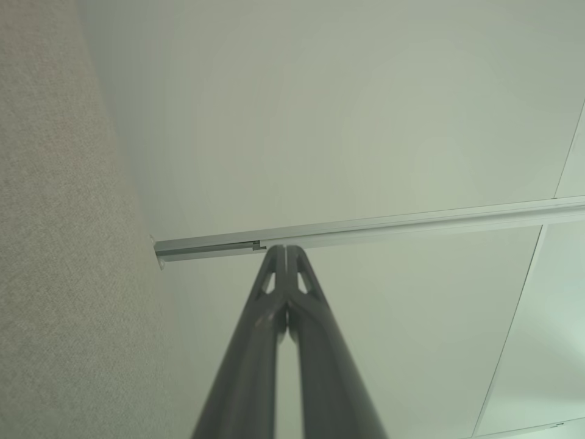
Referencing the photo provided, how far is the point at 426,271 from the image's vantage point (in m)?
0.848

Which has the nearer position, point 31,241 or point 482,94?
point 31,241

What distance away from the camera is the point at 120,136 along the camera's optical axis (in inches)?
23.43

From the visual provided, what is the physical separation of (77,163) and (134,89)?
388 mm

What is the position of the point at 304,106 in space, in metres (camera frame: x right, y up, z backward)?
(0.026, 0.231, -0.618)

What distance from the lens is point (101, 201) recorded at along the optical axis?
281mm

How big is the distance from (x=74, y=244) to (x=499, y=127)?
2.721ft

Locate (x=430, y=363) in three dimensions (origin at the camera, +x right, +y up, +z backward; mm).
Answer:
(489, -508, -1019)

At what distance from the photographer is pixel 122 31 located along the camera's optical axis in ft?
1.716

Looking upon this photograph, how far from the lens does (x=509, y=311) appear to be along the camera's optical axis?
0.959m

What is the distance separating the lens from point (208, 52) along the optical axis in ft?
1.824

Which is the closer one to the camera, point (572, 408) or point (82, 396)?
point (82, 396)

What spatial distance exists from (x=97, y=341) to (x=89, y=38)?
1.772 ft

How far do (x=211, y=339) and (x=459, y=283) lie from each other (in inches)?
29.82

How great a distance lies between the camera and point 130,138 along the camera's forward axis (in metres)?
0.599

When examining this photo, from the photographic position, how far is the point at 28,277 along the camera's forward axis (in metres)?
0.180

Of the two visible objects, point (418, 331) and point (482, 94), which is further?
point (418, 331)

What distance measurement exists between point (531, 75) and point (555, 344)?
993 millimetres

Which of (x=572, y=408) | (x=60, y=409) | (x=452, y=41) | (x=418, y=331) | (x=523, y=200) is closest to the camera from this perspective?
(x=60, y=409)

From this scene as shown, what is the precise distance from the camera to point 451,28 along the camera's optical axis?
0.587m

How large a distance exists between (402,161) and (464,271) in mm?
416

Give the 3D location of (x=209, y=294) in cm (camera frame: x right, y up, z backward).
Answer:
(-22.3, -20.1, -79.2)

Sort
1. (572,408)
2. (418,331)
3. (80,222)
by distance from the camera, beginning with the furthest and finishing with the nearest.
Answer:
(572,408) > (418,331) > (80,222)
